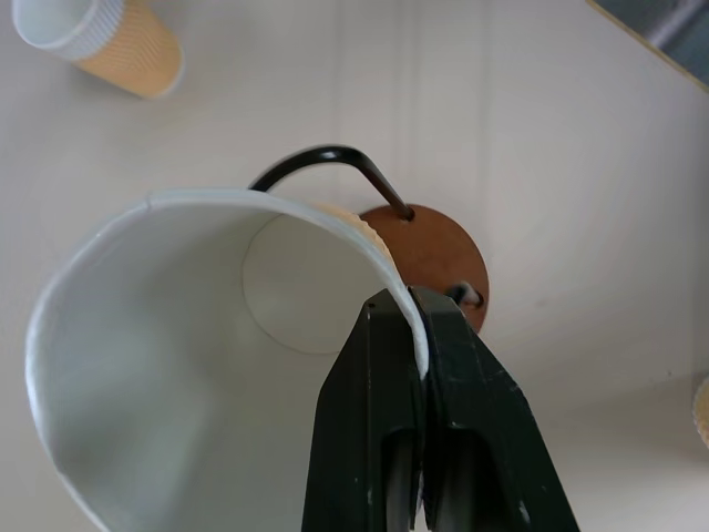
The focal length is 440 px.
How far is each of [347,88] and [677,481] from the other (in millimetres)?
297

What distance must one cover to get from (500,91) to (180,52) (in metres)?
0.237

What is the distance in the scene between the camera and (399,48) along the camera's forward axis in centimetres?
28.0

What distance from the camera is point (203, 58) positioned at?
1.057 ft

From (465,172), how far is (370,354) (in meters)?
0.220

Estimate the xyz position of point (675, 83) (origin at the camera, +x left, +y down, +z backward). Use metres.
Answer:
(-0.177, -0.103, -0.239)

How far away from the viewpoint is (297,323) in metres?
0.144

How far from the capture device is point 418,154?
272 millimetres

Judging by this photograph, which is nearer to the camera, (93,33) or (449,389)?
(449,389)

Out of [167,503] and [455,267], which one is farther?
[455,267]

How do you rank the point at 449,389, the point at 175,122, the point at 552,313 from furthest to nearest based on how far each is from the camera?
the point at 175,122 → the point at 552,313 → the point at 449,389

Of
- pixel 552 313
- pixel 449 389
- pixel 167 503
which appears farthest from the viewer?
pixel 552 313

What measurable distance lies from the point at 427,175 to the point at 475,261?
61mm

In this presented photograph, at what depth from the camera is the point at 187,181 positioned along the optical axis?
318 millimetres

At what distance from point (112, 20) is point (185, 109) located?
73mm

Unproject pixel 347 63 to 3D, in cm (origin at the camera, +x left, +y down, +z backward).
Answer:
(0.6, -13.6, -28.9)

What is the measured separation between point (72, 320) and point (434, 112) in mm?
246

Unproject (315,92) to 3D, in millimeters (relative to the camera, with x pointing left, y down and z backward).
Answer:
(27, -119, -294)

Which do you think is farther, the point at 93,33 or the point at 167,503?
the point at 93,33

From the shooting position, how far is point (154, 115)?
331 millimetres

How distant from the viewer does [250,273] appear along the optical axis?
142mm

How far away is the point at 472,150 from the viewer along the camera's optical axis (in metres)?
0.264

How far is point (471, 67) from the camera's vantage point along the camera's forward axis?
26.7cm
